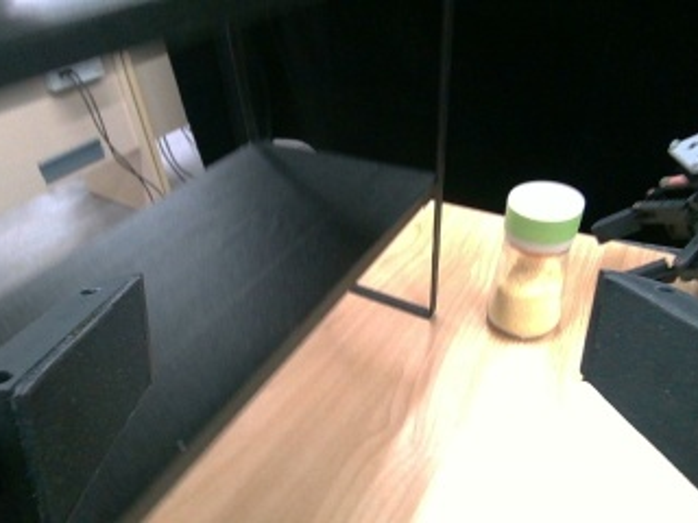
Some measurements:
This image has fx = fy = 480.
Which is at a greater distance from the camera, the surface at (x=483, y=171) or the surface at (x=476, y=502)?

The surface at (x=483, y=171).

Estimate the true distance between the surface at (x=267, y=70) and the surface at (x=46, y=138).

0.658m.

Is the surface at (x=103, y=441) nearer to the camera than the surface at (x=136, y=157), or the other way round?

The surface at (x=103, y=441).

